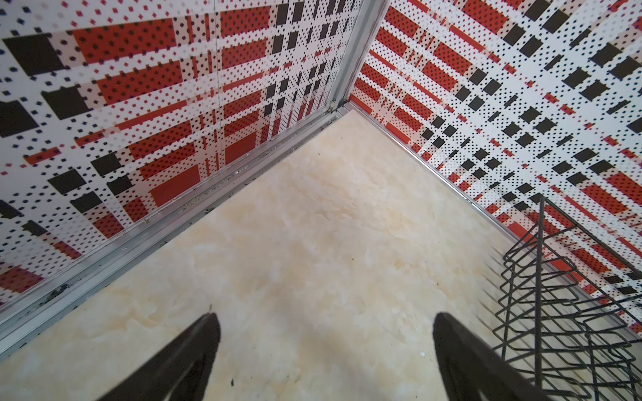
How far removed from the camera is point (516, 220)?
0.516 meters

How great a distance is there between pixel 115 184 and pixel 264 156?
0.218 m

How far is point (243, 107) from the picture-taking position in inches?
13.00

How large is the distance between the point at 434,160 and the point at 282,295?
1.501 feet

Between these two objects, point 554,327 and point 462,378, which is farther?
point 554,327

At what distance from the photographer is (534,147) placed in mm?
421

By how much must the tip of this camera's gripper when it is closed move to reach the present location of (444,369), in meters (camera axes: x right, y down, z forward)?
(0.046, 0.010, -0.009)

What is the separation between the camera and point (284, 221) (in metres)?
0.323

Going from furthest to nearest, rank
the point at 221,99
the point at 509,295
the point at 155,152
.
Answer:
the point at 509,295 > the point at 221,99 > the point at 155,152

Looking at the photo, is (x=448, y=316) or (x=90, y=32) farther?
(x=90, y=32)

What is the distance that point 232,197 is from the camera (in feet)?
1.035

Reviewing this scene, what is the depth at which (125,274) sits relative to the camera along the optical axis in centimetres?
23.3

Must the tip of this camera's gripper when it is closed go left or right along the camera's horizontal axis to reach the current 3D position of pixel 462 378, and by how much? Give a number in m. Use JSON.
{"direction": "right", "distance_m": 0.049}

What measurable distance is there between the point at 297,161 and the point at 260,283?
19.5 cm

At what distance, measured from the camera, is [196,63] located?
0.749 ft

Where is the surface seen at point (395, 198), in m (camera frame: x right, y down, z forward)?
(0.129, 0.000, 0.420)

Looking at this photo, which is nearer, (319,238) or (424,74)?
(319,238)

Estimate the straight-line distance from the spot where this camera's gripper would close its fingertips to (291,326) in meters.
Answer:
0.191

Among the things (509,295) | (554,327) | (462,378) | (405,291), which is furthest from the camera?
(554,327)

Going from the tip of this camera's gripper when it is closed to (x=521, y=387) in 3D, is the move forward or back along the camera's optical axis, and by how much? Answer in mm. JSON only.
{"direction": "back", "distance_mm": 38}

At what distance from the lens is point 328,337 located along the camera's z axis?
0.877 feet

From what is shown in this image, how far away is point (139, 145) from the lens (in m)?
0.236

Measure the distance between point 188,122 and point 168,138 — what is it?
0.094 feet

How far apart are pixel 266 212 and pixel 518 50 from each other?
461 millimetres

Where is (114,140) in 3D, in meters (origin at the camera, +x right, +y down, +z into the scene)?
(-0.199, -0.051, 0.212)

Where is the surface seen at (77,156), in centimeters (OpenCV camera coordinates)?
(-21.6, -3.4, 19.5)

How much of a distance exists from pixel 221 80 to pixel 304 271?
24.4 centimetres
